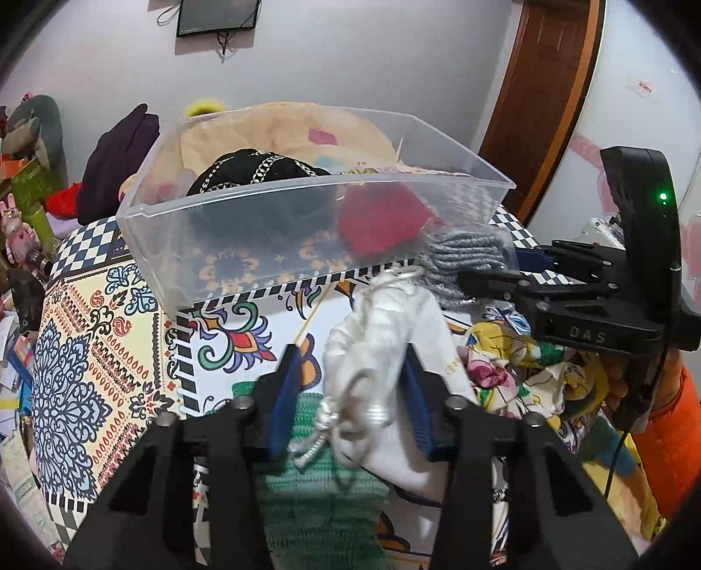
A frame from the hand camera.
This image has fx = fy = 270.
Query: Of the spot at 420,72 and the spot at 537,292, which is a longer way from the camera?
Result: The spot at 420,72.
Query: Of the spot at 439,80 and the spot at 185,388, which is a longer way from the camera?
Result: The spot at 439,80.
Query: Of the spot at 540,276 and the spot at 533,387, which is a longer way from the camera?
Result: The spot at 540,276.
Query: How much is the distance from the spot at 439,80 to the spot at 420,72? Give it in inches. Round it.
Result: ~7 inches.
Query: 20 inches: is the spot at 515,243 farther than that from the camera?
Result: No.
